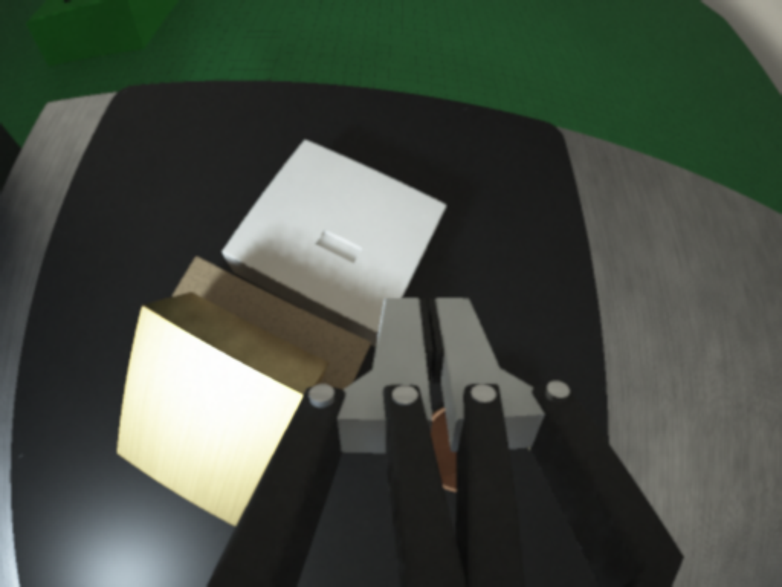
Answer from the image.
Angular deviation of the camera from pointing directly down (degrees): 21
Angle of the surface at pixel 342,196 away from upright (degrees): 90
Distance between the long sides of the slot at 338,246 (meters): 0.011
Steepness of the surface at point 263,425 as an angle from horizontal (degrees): 30
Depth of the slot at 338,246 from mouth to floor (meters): 0.004
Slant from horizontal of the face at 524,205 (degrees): 0
